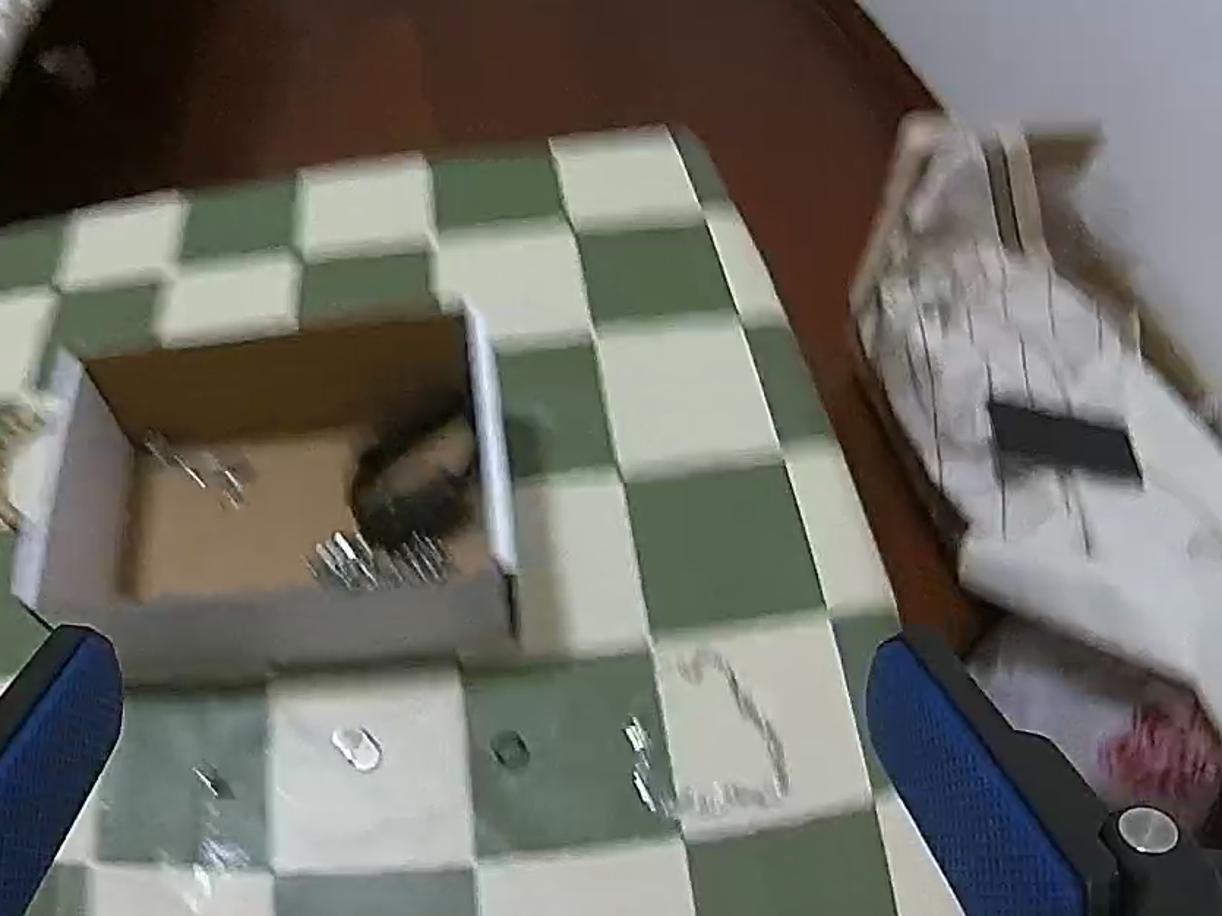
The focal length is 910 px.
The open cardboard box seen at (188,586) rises 6.9 centimetres from the tabletop.
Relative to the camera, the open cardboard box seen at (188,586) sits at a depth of 36.7 centimetres.
